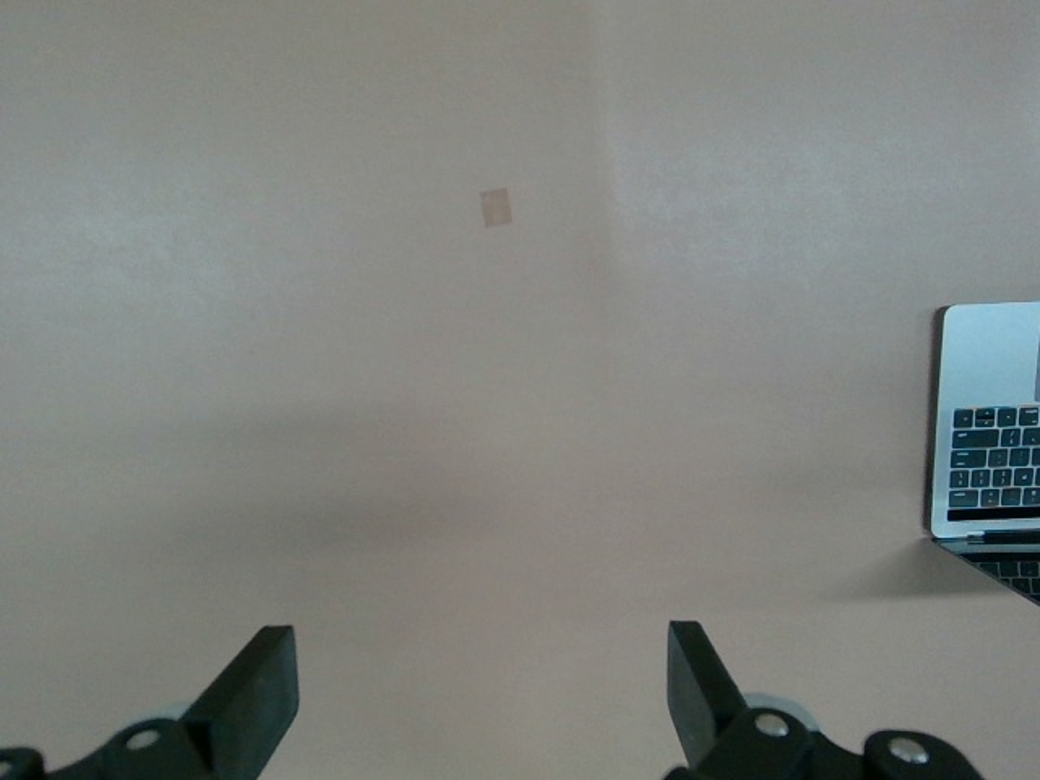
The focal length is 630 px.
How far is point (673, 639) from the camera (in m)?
0.143
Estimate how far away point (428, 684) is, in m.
0.599
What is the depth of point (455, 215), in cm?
53.3
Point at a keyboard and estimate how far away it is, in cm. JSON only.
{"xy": [995, 450], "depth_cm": 55.5}
